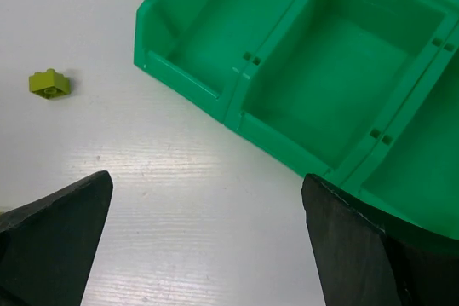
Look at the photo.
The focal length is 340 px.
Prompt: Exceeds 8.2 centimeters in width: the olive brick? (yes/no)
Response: no

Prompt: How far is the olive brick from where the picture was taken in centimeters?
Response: Roughly 37.2 centimeters from the viewpoint.

